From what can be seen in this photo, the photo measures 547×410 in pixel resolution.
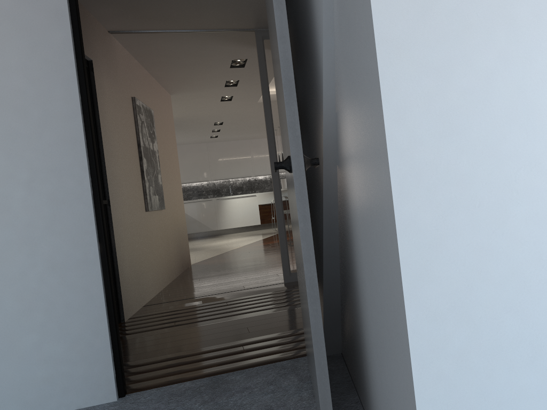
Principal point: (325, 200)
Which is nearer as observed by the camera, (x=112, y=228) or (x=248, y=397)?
(x=248, y=397)

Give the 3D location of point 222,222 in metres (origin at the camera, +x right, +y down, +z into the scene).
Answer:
(-2.71, 0.58, 12.39)

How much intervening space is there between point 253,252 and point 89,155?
5.54 metres

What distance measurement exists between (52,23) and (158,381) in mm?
1774

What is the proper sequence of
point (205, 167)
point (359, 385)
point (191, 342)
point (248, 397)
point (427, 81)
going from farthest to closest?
point (205, 167) → point (191, 342) → point (248, 397) → point (359, 385) → point (427, 81)

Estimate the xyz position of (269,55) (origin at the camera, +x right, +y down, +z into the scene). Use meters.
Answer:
(-0.55, -1.43, 4.63)

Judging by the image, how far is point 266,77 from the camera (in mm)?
4611

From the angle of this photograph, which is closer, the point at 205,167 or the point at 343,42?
the point at 343,42

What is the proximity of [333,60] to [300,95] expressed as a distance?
0.63 metres

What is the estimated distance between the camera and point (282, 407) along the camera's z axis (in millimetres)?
1922

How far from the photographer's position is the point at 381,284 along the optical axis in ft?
3.92

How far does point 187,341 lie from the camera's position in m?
3.01

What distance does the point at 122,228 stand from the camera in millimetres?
3949

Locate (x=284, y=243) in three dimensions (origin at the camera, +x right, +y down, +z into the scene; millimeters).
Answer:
(-402, 428, 4635)

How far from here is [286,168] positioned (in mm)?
1597

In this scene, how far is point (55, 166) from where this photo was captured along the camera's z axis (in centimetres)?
212

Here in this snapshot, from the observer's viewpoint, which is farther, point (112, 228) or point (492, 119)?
point (112, 228)

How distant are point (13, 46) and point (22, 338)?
51.0 inches

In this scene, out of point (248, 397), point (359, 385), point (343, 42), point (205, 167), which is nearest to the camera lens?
point (343, 42)

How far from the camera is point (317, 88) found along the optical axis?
1699 mm

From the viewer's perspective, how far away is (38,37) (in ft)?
6.93

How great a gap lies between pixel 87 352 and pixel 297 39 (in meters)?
1.70

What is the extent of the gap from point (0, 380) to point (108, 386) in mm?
441
